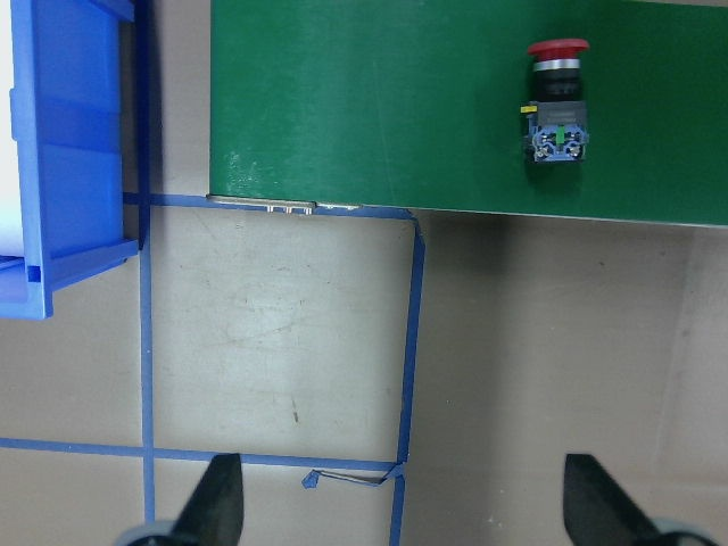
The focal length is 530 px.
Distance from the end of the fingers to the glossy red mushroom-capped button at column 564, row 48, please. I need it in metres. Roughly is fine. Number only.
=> 0.30
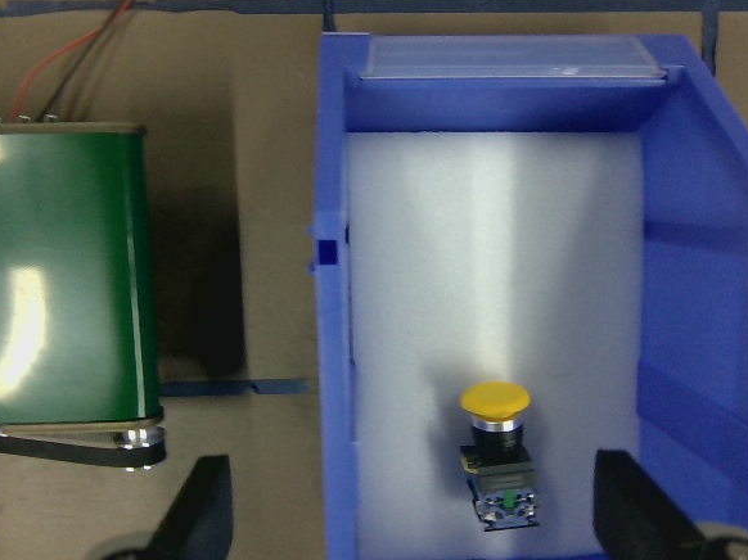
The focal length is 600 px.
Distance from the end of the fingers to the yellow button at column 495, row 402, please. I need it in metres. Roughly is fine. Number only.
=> 0.19
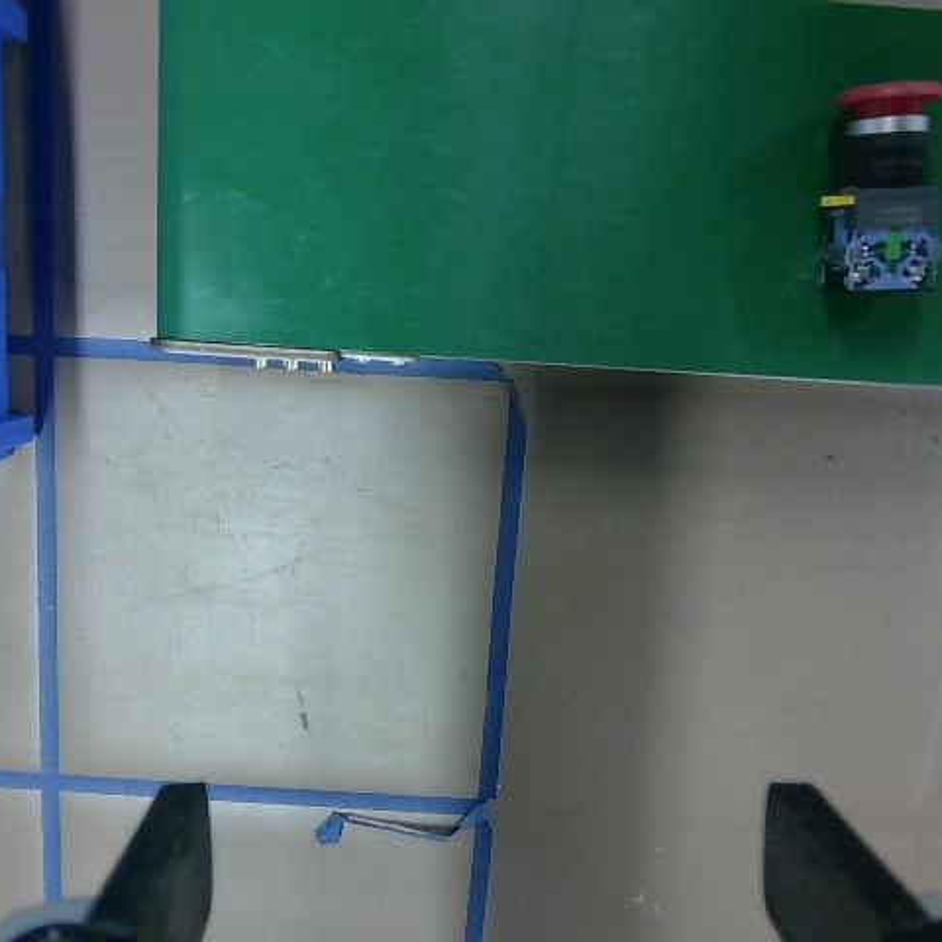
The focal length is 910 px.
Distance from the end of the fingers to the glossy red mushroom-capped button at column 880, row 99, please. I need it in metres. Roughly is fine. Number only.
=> 0.32
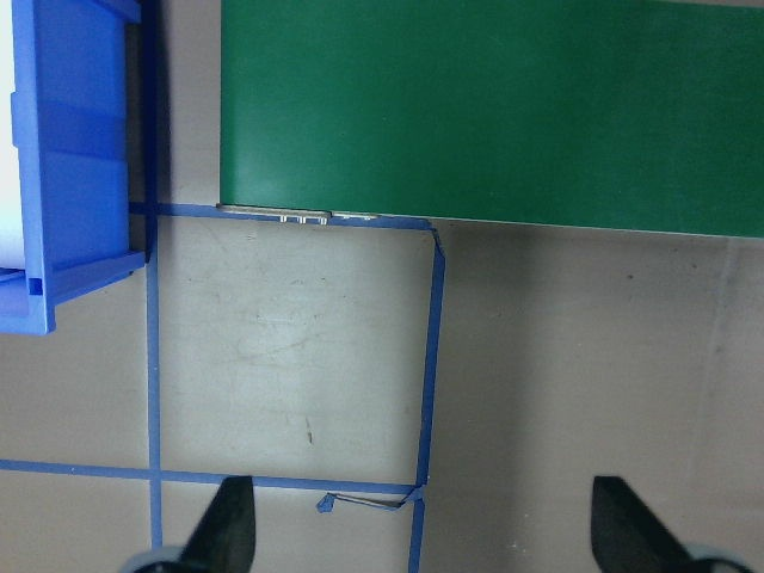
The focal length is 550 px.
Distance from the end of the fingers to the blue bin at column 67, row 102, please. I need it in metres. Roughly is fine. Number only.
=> 0.34
